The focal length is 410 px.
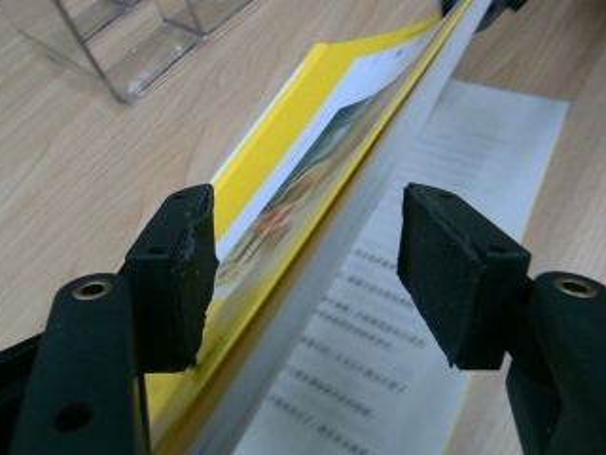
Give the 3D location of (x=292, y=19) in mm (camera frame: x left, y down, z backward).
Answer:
(8, -152, -300)

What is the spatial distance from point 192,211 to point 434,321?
2.36 inches

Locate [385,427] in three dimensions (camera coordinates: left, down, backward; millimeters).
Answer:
(-31, 75, -156)

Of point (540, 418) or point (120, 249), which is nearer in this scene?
point (540, 418)

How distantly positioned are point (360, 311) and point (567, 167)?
0.123 metres

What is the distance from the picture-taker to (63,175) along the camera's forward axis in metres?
0.247

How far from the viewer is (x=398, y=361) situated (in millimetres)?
168

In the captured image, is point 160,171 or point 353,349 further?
point 160,171

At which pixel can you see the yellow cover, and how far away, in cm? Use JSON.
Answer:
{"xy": [298, 133], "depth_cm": 23.9}

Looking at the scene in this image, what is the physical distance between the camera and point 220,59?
28.6 cm

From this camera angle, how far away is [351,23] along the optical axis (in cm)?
28.7

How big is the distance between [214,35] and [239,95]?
75 mm

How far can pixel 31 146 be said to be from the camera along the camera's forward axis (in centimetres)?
26.6

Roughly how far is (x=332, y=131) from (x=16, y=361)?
195 millimetres

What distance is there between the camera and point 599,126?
21.4 centimetres

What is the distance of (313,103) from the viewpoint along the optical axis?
25.0 centimetres

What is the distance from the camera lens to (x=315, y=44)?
0.281 meters

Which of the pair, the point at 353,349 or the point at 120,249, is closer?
the point at 353,349
